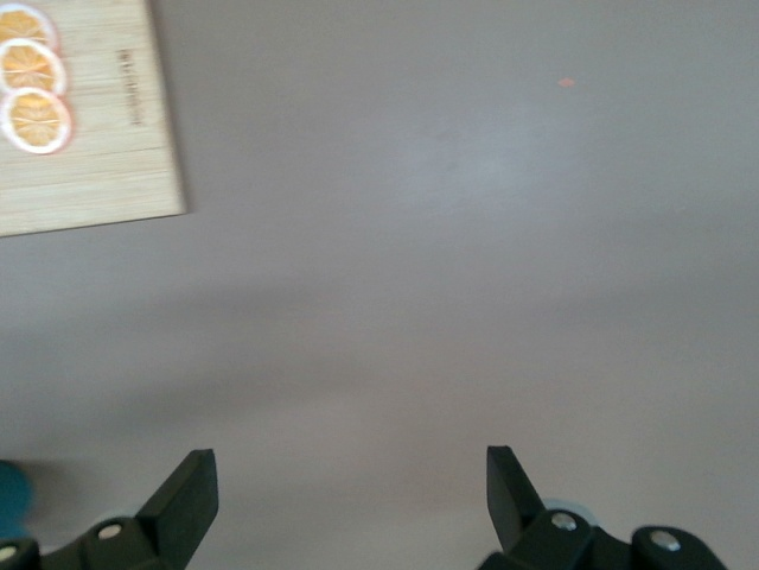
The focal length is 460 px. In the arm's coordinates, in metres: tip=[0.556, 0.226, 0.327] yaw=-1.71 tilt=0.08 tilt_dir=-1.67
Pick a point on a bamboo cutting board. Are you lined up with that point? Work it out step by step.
Bamboo cutting board: at (114, 172)
Where the gripper would land: (345, 308)
Error right in the picture: about -0.221 m
Error up in the picture: about 0.140 m
Picture right, in the arm's axes = (cos(yaw), sin(yaw)) = (cos(-1.71), sin(-1.71)) = (-0.139, -0.990)
Picture up, in the arm's axes = (-sin(yaw), cos(yaw)) = (0.990, -0.139)
Move = error right * picture right + error up * picture up = -0.221 * (-0.139, -0.990) + 0.140 * (0.990, -0.139) = (0.169, 0.199) m
Target = tip + move = (0.556, 0.226) + (0.169, 0.199) = (0.725, 0.425) m
Distance to move = sqrt(0.169^2 + 0.199^2) = 0.261 m
Lined up (within 0.02 m)? 0.261 >= 0.02, so no
